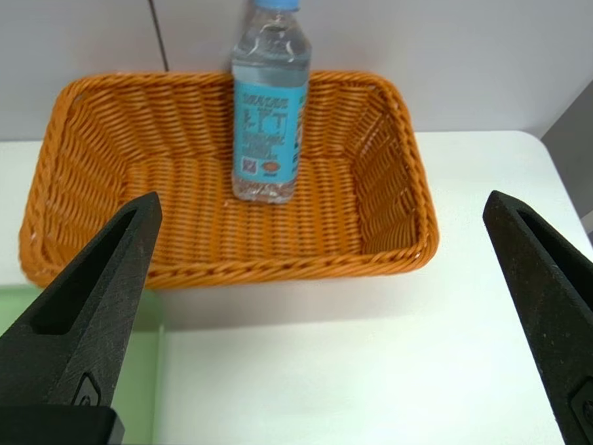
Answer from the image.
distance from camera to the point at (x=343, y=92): 389 millimeters
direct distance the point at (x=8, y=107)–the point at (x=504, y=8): 450 millimeters
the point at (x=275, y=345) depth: 347 millimeters
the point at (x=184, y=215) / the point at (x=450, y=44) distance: 283 millimeters
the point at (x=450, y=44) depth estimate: 379 millimeters
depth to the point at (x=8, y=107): 390 millimeters
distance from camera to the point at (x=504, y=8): 355 millimeters
